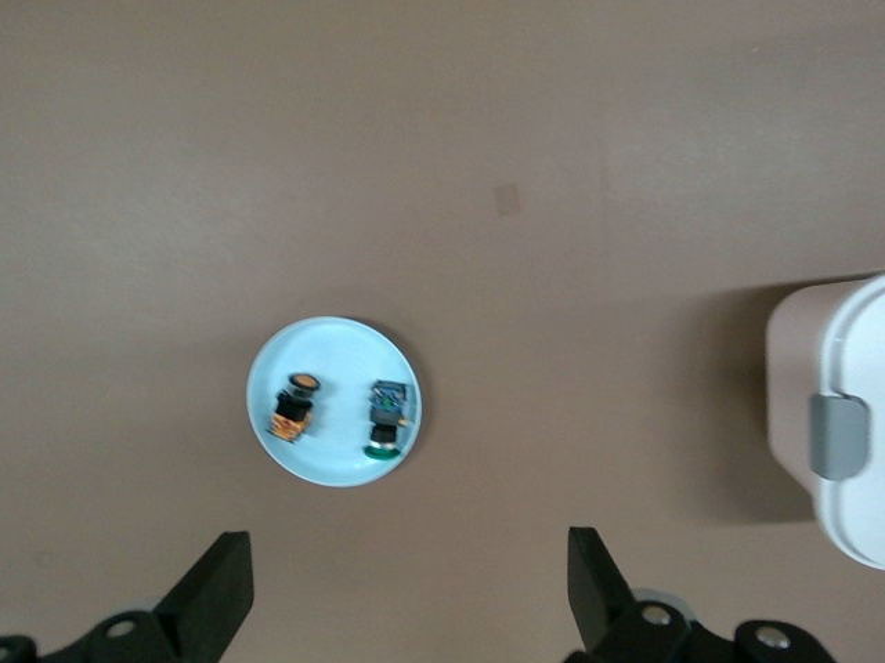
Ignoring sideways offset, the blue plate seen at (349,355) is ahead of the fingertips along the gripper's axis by 41 centimeters.
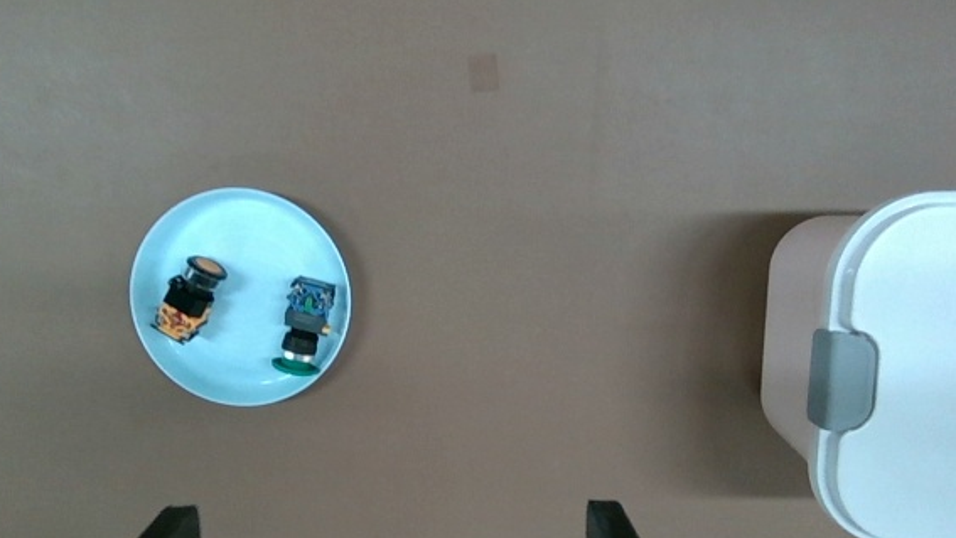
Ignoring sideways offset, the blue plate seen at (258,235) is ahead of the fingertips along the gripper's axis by 39 centimeters.
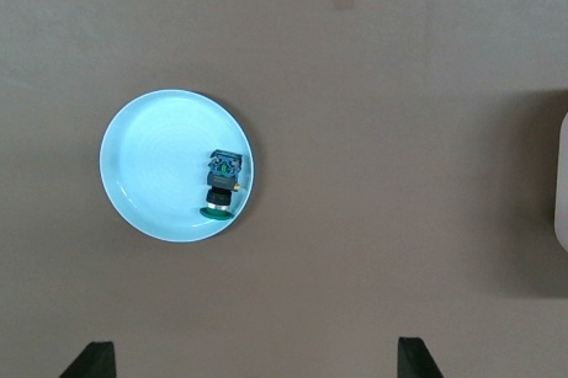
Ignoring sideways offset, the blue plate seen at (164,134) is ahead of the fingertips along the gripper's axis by 42 centimeters.
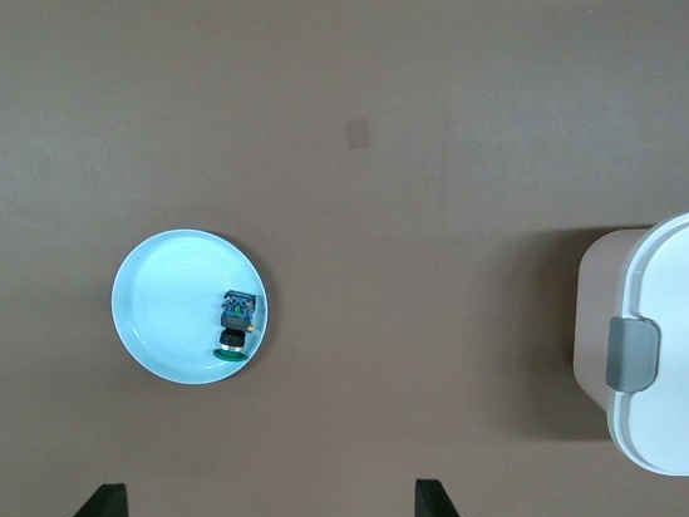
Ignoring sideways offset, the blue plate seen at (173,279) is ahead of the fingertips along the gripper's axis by 42 centimeters.
